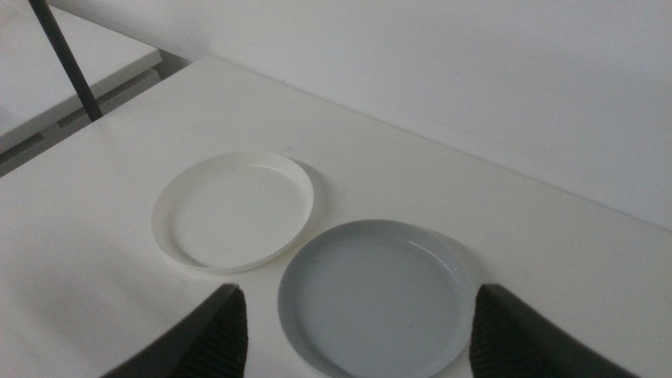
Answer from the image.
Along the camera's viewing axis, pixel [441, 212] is 52.6 centimeters out.
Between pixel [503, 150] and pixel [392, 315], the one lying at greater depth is pixel [503, 150].
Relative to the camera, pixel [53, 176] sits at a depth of 62.9 centimeters.
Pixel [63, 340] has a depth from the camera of 45.4 centimeters.
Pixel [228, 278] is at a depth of 48.9 centimeters.
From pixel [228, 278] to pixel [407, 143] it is 28.6 centimeters.
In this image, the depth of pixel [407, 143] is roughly 61.5 centimeters.
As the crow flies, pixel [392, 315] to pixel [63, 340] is 31.3 centimeters.
